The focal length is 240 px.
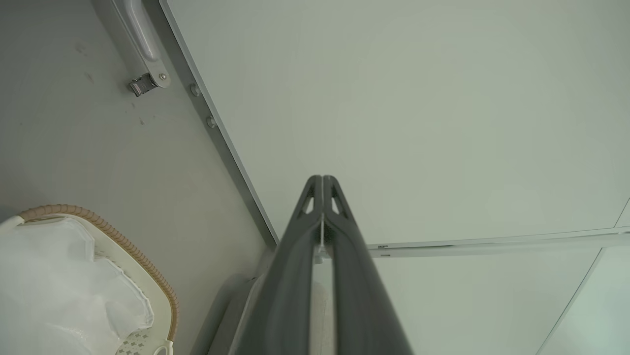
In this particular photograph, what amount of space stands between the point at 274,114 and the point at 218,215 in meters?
0.37

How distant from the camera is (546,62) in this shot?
18.73 inches

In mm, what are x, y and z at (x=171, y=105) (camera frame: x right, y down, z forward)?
(-383, -166, 628)

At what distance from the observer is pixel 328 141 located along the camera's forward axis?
2.246ft

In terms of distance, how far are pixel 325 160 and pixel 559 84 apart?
0.56 meters

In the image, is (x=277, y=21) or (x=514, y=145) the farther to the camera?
(x=514, y=145)

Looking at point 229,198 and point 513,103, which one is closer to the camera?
point 513,103

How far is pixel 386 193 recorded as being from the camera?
75.9 centimetres

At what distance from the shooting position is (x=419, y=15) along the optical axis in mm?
478

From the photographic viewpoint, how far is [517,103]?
1.750ft

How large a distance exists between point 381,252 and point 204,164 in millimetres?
704

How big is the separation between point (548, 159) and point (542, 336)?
3.677 feet

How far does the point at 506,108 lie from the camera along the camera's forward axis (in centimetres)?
54.4

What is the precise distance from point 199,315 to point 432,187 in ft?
2.44

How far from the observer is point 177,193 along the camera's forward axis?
616mm

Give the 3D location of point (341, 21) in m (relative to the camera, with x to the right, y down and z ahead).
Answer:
(0.054, -0.316, 0.514)

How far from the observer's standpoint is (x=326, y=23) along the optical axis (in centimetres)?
52.2

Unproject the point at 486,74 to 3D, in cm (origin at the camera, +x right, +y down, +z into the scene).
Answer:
(36.6, -20.4, 51.3)

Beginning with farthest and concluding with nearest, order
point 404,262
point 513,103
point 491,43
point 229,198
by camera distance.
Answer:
1. point 404,262
2. point 229,198
3. point 513,103
4. point 491,43

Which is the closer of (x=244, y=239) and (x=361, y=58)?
(x=361, y=58)

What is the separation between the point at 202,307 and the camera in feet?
2.11

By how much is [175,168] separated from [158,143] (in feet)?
0.24

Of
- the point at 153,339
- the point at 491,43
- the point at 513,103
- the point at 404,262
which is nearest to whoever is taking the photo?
the point at 153,339
